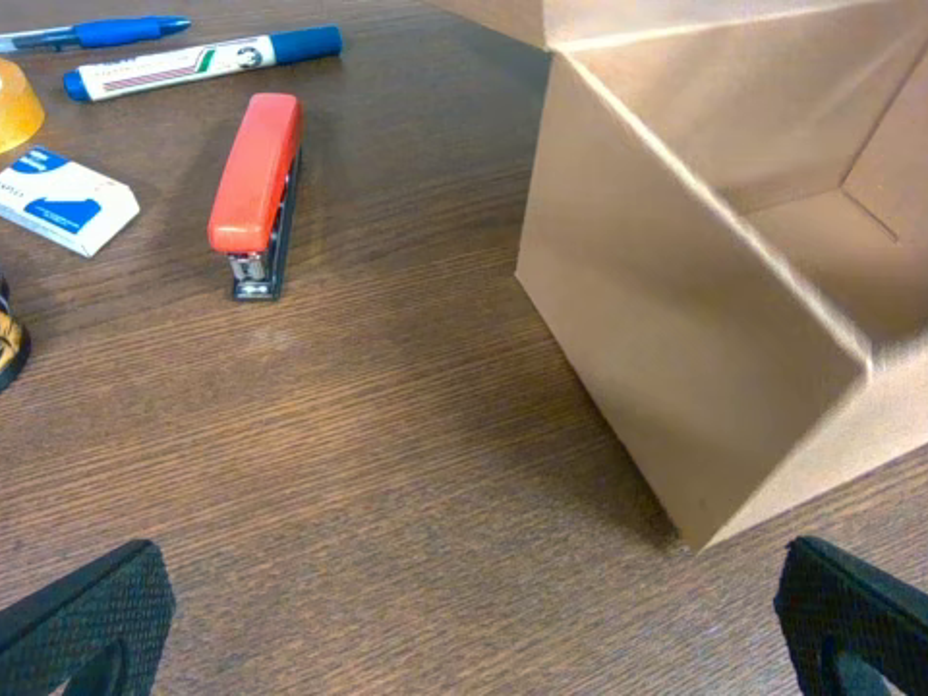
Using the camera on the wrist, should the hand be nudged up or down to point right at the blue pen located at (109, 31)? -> Up
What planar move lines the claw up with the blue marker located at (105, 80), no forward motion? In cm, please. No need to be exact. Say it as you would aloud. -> Eighteen centimetres left, six centimetres up
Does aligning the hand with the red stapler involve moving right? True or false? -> False
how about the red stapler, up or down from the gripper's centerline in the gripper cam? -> Up
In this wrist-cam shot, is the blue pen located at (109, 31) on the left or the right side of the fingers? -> Left
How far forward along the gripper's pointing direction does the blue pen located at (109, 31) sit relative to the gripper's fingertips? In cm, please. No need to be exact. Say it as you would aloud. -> Thirty centimetres
